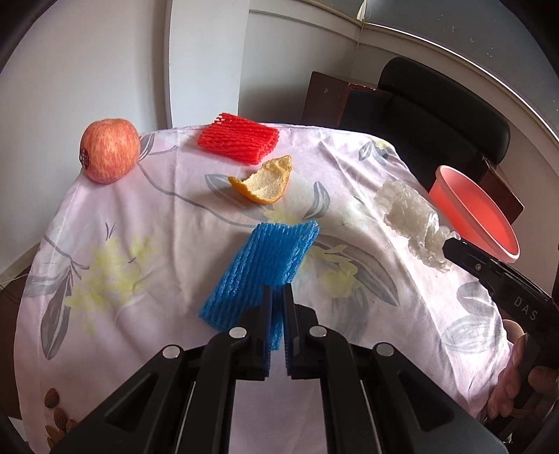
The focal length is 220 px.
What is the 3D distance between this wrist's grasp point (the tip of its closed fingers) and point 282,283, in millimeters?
7

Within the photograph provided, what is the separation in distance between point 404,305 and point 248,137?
245 millimetres

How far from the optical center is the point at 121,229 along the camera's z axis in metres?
0.160

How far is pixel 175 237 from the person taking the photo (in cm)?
16.6

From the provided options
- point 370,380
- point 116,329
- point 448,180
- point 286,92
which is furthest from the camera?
point 286,92

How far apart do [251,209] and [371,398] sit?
6.95 inches

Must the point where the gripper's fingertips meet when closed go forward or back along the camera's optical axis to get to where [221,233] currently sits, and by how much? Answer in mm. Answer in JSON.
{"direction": "forward", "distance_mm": 46}

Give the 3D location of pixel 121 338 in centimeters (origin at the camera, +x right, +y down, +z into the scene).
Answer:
(-10.6, 6.9, 10.5)

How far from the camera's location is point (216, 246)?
168 mm

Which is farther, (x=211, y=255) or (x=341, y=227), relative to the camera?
(x=341, y=227)

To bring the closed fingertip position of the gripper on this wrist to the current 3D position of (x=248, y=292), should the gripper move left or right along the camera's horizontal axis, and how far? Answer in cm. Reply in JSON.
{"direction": "left", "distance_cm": 1.9}

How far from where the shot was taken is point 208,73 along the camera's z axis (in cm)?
55.6

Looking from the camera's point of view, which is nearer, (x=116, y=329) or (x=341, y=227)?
(x=116, y=329)

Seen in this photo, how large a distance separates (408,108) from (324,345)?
1218 millimetres

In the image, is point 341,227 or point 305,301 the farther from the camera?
point 341,227

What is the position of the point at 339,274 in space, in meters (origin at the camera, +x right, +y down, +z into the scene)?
(0.050, 0.031, 0.169)

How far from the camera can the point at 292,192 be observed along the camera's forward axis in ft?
0.739

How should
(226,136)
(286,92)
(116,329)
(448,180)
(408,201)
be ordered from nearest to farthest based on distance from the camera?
(116,329) < (408,201) < (226,136) < (448,180) < (286,92)

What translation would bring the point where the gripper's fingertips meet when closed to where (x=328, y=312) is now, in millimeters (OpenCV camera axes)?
(37, 20, 16)

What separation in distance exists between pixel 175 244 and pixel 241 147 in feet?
0.458

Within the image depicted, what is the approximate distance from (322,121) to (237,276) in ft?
2.697

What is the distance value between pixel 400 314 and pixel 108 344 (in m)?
0.225

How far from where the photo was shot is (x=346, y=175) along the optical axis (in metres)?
0.264

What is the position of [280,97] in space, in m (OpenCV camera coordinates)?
(0.016, -0.823, 1.080)

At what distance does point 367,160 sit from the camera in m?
0.300

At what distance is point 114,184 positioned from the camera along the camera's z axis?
196mm

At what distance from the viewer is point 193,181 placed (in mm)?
214
